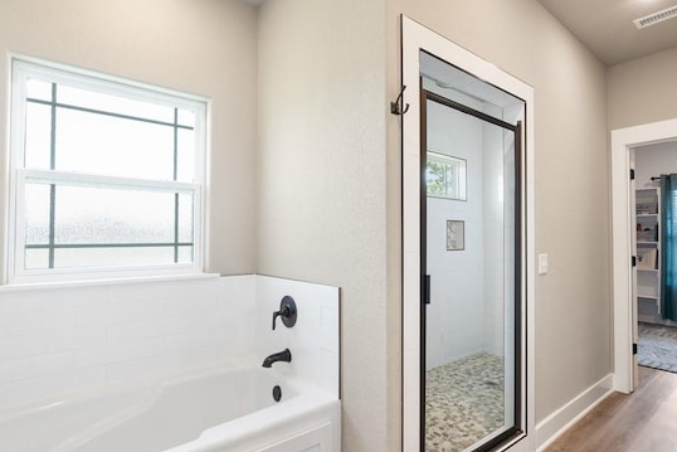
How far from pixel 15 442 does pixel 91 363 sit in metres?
0.41

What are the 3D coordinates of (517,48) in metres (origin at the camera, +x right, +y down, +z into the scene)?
(1.06, -1.04, 2.15)

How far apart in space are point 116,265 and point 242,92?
1.34m

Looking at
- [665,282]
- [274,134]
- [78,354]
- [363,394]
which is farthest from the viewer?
[665,282]

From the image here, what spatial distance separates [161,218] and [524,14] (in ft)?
8.33

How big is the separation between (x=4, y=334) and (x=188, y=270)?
871mm

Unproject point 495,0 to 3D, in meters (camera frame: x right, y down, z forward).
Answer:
(0.86, -1.23, 2.01)

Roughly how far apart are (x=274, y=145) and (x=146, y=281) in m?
1.09

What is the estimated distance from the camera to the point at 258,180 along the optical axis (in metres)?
2.51

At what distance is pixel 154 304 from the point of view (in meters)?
2.13

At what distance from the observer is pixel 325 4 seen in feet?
6.20

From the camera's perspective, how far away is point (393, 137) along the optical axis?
151 cm

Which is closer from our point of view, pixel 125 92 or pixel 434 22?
pixel 434 22

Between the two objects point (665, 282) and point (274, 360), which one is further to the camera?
point (665, 282)

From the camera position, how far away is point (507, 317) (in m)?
2.15

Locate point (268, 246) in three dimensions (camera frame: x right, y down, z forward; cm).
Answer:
(-45, 13, 237)

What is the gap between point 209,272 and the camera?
2.36 metres

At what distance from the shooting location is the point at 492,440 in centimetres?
195

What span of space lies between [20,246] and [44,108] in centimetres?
73

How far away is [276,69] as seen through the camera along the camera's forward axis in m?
2.35

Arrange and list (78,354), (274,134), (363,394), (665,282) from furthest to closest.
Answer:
(665,282)
(274,134)
(78,354)
(363,394)

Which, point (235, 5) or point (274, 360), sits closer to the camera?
point (274, 360)

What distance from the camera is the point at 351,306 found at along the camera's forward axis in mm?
1652
